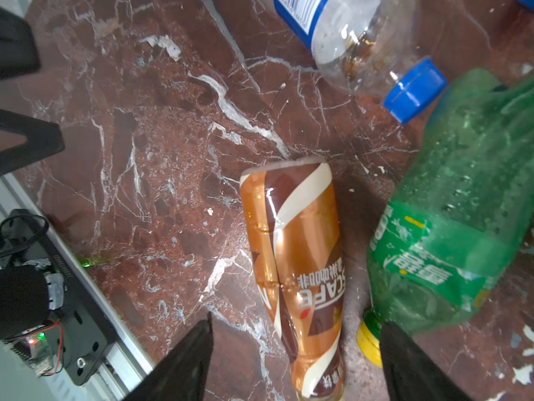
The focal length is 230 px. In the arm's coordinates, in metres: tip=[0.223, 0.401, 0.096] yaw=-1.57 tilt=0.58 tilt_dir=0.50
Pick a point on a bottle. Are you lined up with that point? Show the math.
Bottle: pixel (502, 137)
Going straight down, the gripper lands at: (307, 303)
Error right in the picture: about 0.086 m
Error up in the picture: about 0.076 m
Picture right, in the arm's axes = (cos(yaw), sin(yaw)) = (cos(-1.57), sin(-1.57)) = (0.001, -1.000)
Picture up, in the arm's axes = (-sin(yaw), cos(yaw)) = (1.000, 0.001)
Move = error right * picture right + error up * picture up = 0.086 * (0.001, -1.000) + 0.076 * (1.000, 0.001) = (0.076, -0.086) m
Target = tip + move = (0.223, 0.401) + (0.076, -0.086) = (0.299, 0.315) m
Distance to move = sqrt(0.076^2 + (-0.086)^2) = 0.115 m
Lined up (within 0.02 m)? 0.115 >= 0.02, so no
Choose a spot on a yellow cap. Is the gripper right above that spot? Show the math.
Yellow cap: pixel (366, 340)
Going straight down, the gripper lands at: (307, 303)
Error right in the picture: about 0.031 m
Error up in the picture: about -0.030 m
Picture right, in the arm's axes = (cos(yaw), sin(yaw)) = (cos(-1.57), sin(-1.57)) = (0.001, -1.000)
Picture up, in the arm's axes = (-sin(yaw), cos(yaw)) = (1.000, 0.001)
Move = error right * picture right + error up * picture up = 0.031 * (0.001, -1.000) + (-0.030) * (1.000, 0.001) = (-0.030, -0.031) m
Target = tip + move = (0.223, 0.401) + (-0.030, -0.031) = (0.193, 0.370) m
Distance to move = sqrt((-0.030)^2 + (-0.031)^2) = 0.043 m
Lined up (within 0.02 m)? 0.043 >= 0.02, so no
